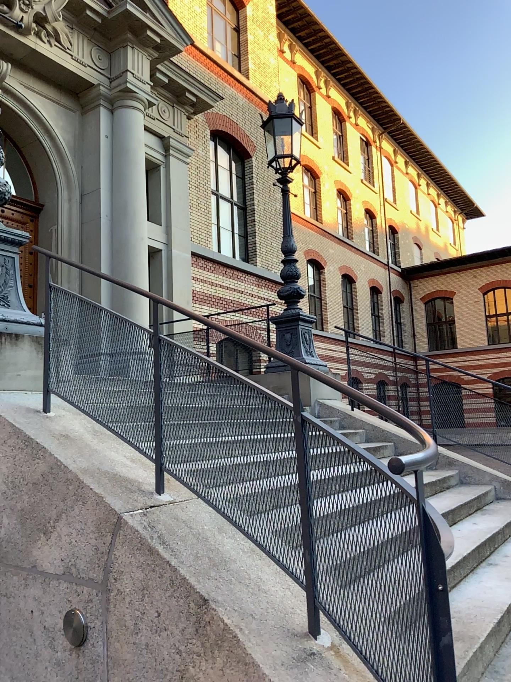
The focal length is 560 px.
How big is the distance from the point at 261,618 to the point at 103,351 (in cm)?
171

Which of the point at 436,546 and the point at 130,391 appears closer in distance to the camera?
the point at 436,546

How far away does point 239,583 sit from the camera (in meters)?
2.18

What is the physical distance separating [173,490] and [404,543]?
1428 millimetres

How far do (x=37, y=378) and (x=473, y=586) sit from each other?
2.93m

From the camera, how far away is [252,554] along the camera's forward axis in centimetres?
237

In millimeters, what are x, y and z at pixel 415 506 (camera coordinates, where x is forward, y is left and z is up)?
(1280, -365, -391)

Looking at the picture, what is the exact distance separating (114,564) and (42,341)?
151cm

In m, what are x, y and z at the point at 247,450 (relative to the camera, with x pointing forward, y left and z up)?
(2.38, 0.03, -0.49)

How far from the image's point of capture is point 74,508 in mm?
2721

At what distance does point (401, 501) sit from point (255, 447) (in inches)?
31.3

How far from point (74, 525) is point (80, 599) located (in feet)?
1.09

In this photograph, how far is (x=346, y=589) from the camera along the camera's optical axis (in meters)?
1.90

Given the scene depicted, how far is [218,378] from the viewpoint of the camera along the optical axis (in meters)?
2.54

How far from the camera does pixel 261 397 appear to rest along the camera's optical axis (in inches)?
92.2

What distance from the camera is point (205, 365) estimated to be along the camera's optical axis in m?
2.62

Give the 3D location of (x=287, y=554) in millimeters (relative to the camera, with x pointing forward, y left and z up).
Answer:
(2174, -127, -848)

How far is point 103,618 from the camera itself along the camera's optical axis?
2500 millimetres

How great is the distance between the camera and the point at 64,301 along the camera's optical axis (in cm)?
343
